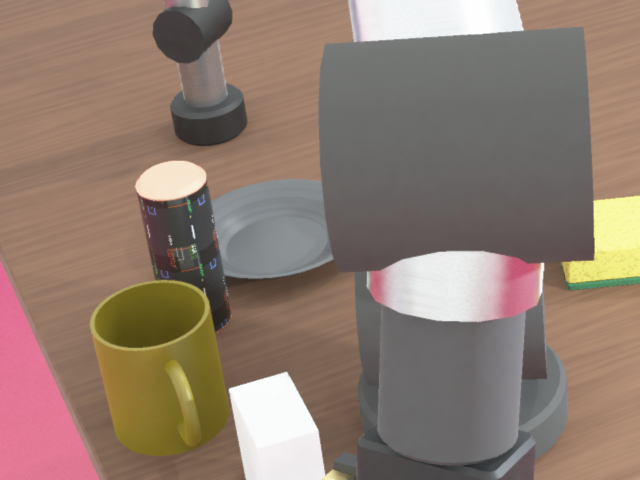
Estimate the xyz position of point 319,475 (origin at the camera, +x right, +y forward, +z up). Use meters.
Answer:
(0.000, 1.055, -0.151)

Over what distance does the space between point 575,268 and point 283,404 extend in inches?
11.90

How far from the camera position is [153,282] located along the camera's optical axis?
1.175 m

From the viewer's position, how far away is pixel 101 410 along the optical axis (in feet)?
3.966

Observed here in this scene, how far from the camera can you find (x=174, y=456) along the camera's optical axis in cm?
115.4

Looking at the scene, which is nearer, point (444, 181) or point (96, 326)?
point (444, 181)

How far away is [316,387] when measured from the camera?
1.201 m

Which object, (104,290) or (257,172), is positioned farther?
(257,172)

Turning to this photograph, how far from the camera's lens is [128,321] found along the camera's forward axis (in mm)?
1183

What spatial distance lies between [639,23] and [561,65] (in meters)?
0.945

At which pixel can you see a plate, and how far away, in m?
(272, 229), 1.384 m

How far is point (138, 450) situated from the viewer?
3.807 ft

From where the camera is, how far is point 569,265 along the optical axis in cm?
125.2

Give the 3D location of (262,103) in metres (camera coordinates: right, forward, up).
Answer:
(-0.056, 1.587, 0.132)

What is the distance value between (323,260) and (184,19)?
0.944 feet

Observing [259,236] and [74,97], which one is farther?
[74,97]

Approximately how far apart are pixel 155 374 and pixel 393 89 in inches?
17.40

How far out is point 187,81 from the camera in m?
1.508

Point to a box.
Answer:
[276,431]
